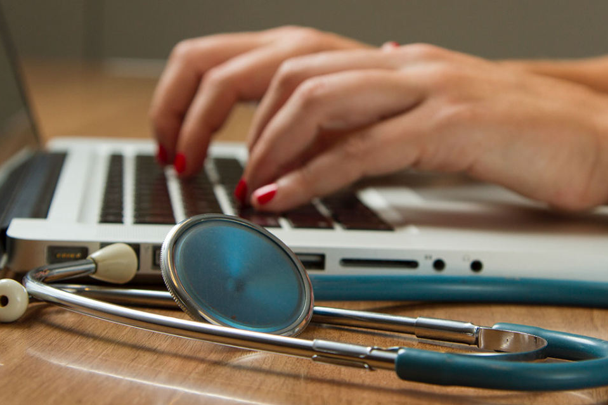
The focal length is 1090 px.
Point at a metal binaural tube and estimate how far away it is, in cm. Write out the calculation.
Pixel: (196, 326)
Edges: (23, 282), (393, 367)
Size in pixels = √((393 - 23)² + (367 - 282)²) = 380 px
Real size ≈ 9.2 cm
Distance from the camera = focal length · real size / size in pixels = 1090 · 9.2 / 380 = 26.4 cm
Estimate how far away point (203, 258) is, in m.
0.286
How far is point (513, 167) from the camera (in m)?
0.413
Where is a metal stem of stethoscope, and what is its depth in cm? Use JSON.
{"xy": [250, 340], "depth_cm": 26.2}
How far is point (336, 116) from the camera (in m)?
0.420
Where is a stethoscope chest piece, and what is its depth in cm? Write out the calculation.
Pixel: (235, 275)
Edges: (166, 240), (310, 312)
Size in pixels = √((310 - 166)² + (312 - 240)²) = 161 px
Real size ≈ 4.2 cm
Distance from the camera = focal length · real size / size in pixels = 1090 · 4.2 / 161 = 28.4 cm
